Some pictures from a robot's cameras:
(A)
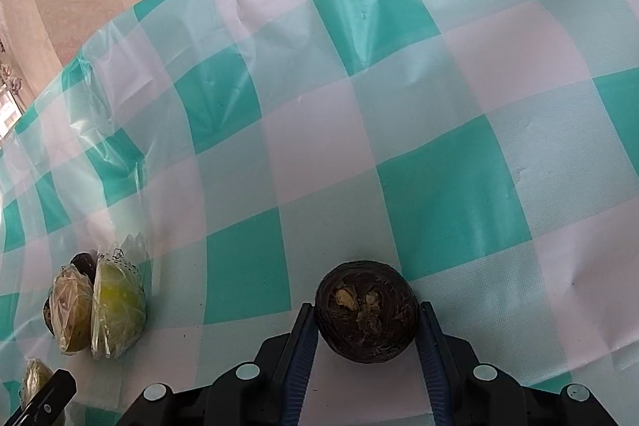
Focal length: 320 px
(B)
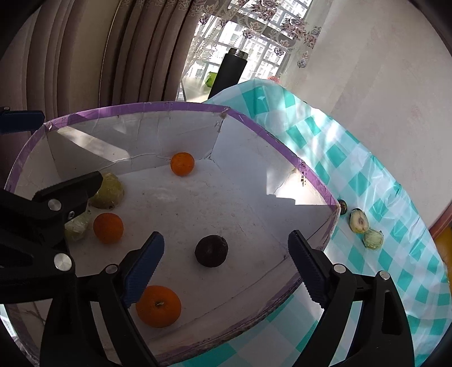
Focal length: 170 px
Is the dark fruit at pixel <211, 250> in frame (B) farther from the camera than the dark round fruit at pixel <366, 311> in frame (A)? Yes
